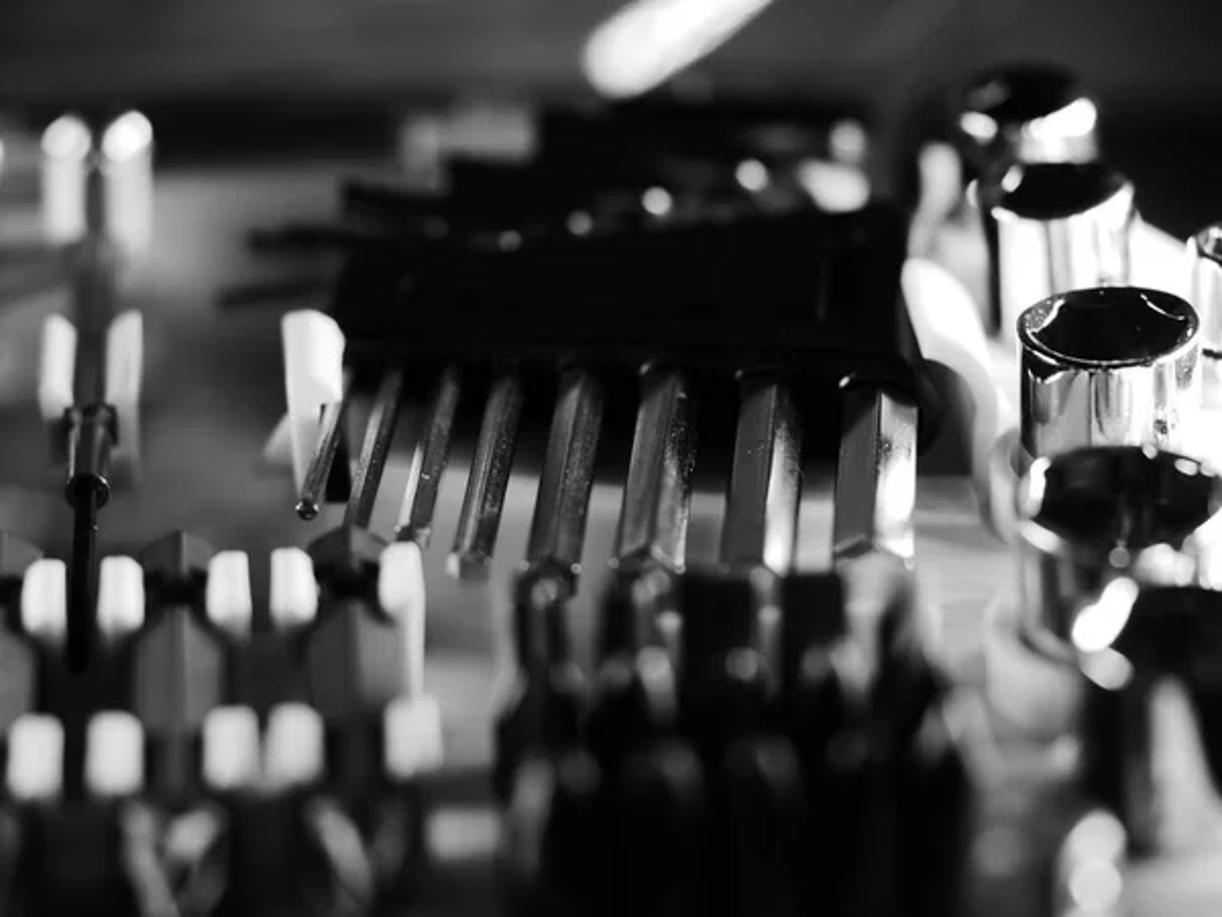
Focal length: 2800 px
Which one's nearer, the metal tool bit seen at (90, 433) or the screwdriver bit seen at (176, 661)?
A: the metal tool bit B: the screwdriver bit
B: the screwdriver bit
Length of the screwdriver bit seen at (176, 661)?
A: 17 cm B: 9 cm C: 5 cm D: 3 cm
D: 3 cm
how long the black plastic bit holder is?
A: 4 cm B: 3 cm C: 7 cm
C: 7 cm
